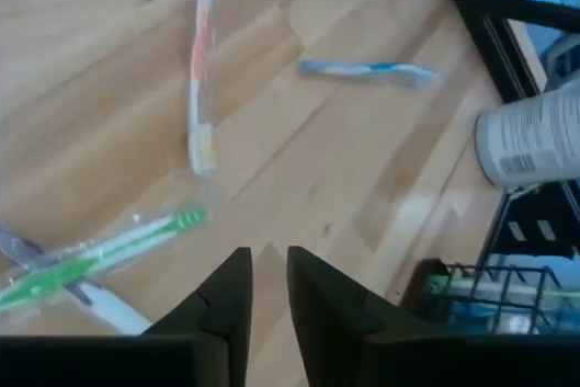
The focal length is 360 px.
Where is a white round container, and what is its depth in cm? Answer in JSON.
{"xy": [531, 133], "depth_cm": 39.6}
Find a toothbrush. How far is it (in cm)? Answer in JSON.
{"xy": [38, 284], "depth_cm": 17.3}
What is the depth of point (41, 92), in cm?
19.3
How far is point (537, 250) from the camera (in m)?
0.612
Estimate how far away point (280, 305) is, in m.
0.259
